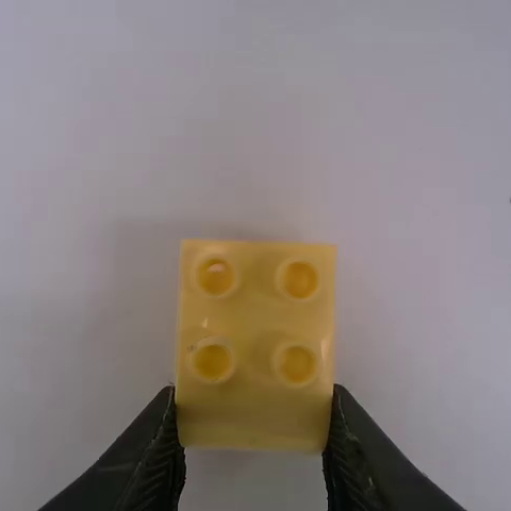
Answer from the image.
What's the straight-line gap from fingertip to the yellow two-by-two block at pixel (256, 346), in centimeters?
1.9 centimeters

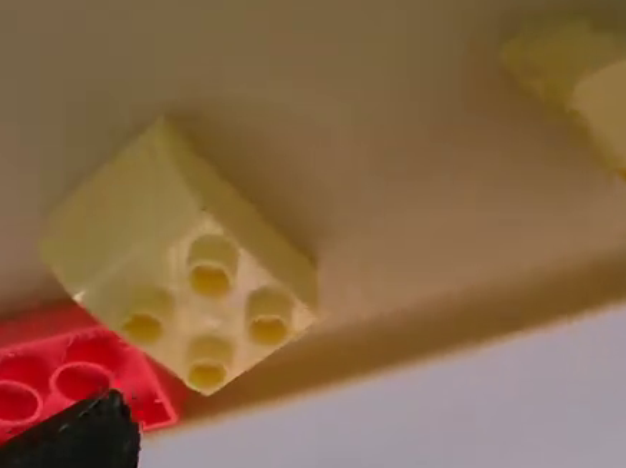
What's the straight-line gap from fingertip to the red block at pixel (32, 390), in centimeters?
8.4 centimeters

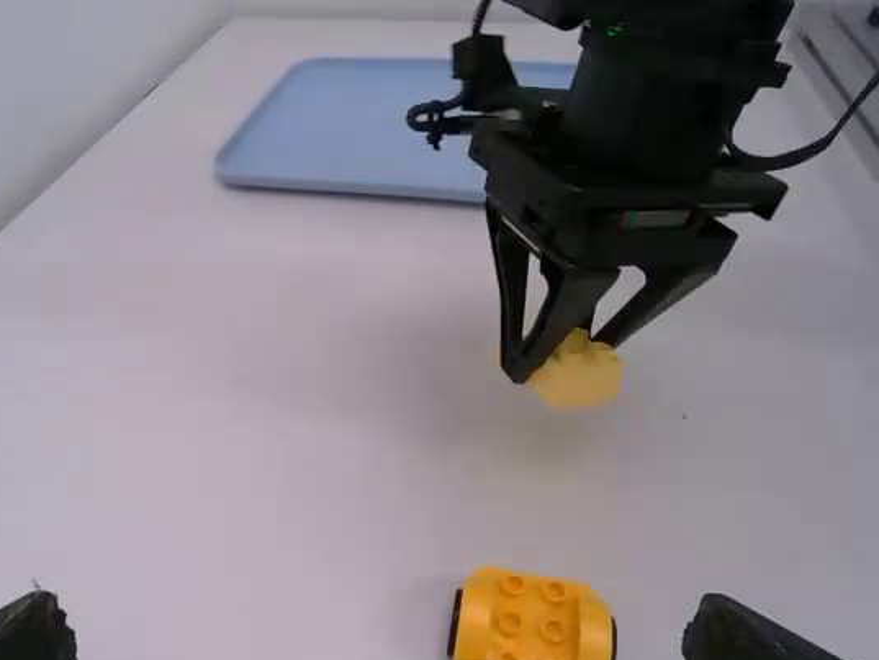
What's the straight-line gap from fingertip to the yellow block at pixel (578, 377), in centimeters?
20.6 centimeters

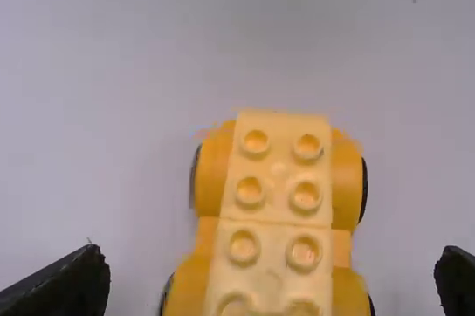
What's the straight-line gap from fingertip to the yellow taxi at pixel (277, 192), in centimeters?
2.0 centimeters

